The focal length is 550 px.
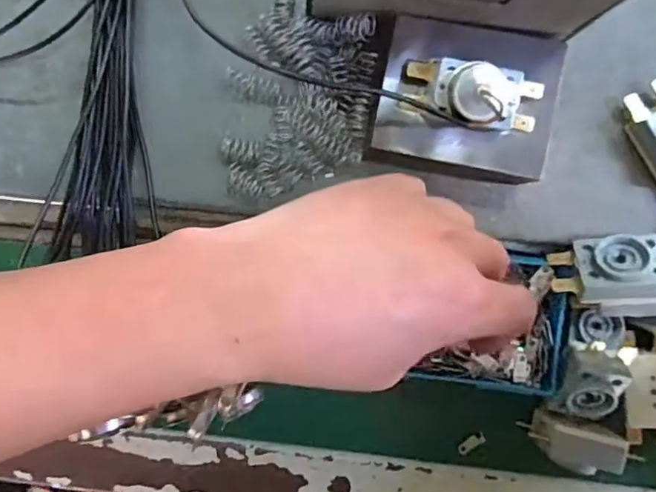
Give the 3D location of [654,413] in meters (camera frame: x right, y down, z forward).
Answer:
(0.168, 0.086, 0.322)

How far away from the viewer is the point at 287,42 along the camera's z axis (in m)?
0.28

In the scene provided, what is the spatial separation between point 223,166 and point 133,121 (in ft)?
0.17

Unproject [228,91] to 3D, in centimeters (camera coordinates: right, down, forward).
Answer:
(-5.2, -8.1, 28.1)

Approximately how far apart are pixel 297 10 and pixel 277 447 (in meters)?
0.24

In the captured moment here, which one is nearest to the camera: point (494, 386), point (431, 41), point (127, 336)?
point (127, 336)

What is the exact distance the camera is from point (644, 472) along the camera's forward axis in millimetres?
337

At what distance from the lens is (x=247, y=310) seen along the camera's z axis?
0.18 meters

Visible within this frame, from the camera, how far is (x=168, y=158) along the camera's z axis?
0.28 metres

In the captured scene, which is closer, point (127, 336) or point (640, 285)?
point (127, 336)

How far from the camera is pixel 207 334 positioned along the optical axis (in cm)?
17.3

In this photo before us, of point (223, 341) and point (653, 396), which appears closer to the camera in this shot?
point (223, 341)

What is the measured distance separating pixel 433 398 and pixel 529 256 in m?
0.10

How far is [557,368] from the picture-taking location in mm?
311

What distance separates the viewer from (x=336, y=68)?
279mm

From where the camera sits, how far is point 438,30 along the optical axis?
10.46 inches

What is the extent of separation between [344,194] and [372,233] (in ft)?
0.09

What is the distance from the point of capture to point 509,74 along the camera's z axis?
10.13 inches

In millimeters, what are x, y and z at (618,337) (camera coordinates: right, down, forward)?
(150, 47, 318)

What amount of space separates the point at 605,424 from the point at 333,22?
25.7 cm

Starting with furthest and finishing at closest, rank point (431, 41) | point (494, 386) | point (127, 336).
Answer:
point (494, 386) > point (431, 41) > point (127, 336)

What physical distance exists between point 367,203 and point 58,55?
189mm

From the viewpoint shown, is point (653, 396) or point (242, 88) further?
point (653, 396)
